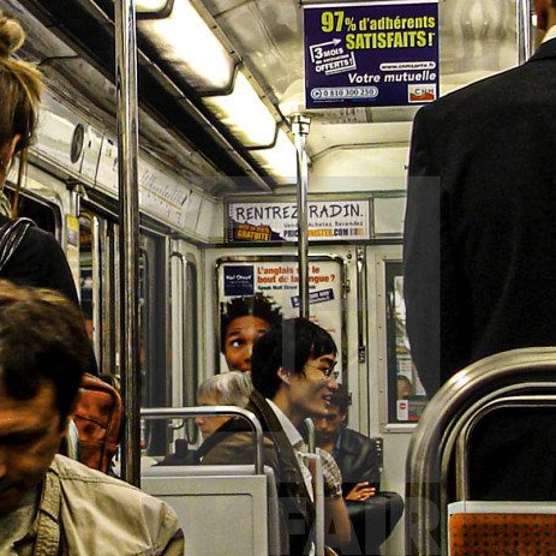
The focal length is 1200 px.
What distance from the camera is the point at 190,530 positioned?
3.57m

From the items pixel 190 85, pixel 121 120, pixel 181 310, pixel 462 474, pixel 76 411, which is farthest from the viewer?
pixel 181 310

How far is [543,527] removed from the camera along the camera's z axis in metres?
1.37

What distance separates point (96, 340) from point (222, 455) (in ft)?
7.89

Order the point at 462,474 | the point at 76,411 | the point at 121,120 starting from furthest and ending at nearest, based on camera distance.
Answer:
1. the point at 121,120
2. the point at 76,411
3. the point at 462,474

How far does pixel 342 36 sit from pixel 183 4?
0.81 m

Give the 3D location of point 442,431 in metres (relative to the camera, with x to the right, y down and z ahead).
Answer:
(0.14, 0.13, 1.01)

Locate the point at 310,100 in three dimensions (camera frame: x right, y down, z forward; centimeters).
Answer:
(14, -79, 535)

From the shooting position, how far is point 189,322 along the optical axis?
8.10 metres

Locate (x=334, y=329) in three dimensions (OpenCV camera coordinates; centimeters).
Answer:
(41, 38, 875)

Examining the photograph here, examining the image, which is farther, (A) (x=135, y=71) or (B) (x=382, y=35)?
(B) (x=382, y=35)

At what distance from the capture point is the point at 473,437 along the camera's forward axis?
162 centimetres

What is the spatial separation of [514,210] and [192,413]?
2168 millimetres

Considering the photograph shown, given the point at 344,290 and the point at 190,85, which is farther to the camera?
the point at 344,290

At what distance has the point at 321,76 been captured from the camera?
5.42 m

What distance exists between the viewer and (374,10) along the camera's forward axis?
546 cm

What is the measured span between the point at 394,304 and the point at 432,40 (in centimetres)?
337

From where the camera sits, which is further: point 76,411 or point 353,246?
point 353,246

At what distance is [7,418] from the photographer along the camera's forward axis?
1596mm

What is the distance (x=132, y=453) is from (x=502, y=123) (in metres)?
1.18

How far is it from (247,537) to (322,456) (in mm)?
723

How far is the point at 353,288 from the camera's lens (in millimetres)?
8745

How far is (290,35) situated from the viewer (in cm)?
659
